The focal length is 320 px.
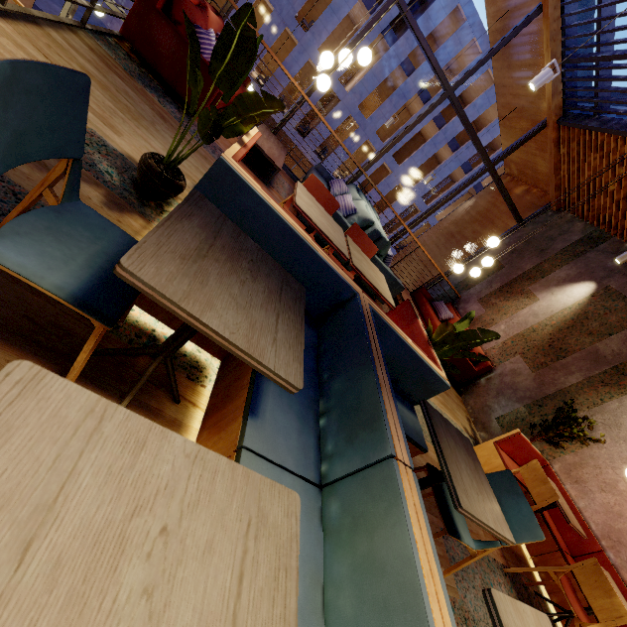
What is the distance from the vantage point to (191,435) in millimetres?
1517

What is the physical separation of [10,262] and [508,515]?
2.94 meters

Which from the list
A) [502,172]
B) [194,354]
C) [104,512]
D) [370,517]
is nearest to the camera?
[104,512]

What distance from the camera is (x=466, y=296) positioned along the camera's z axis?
27.4 feet

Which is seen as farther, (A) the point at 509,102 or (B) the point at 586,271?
(A) the point at 509,102

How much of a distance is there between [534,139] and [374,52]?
21.9 metres

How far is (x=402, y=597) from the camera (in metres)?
0.89

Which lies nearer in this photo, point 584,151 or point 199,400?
point 199,400

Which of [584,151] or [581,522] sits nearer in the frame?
[581,522]

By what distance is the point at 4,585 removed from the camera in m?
0.36

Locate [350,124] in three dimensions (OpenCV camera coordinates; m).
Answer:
(3.25, -16.54, 27.79)

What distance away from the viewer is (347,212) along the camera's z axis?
4999 mm

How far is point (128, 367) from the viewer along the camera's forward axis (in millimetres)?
1468

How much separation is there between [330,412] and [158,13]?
4437 millimetres

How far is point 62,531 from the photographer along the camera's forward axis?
16.8 inches

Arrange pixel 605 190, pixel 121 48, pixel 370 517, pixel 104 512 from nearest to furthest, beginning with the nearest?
1. pixel 104 512
2. pixel 370 517
3. pixel 121 48
4. pixel 605 190

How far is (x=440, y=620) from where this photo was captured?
0.86 m

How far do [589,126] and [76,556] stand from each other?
8817mm

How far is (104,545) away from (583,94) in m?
10.1

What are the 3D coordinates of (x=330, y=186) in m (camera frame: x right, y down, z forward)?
(0.33, -2.42, 6.04)

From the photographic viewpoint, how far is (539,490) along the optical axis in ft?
11.8

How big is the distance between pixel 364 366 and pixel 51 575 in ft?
4.38

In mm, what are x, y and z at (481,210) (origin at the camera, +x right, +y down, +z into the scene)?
(5365, -3274, 10118)
